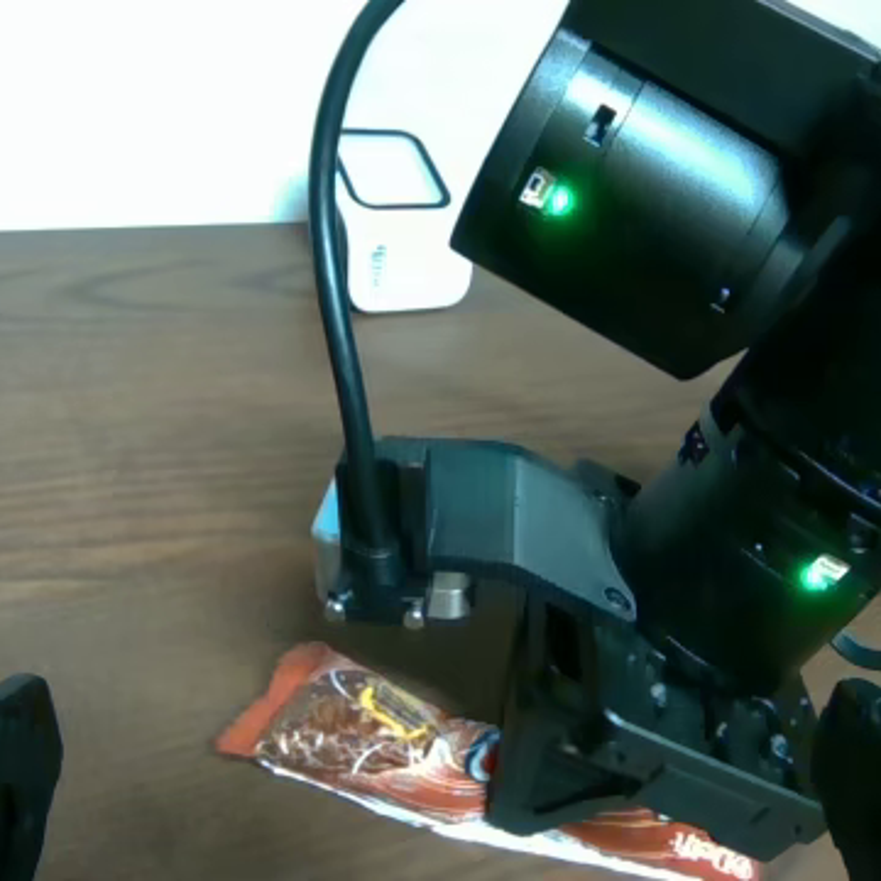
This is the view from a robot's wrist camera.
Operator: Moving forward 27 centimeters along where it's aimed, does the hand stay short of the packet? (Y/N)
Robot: N
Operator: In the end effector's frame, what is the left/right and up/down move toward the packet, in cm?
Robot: The offset is 3.2 centimeters left and 13.2 centimeters down.
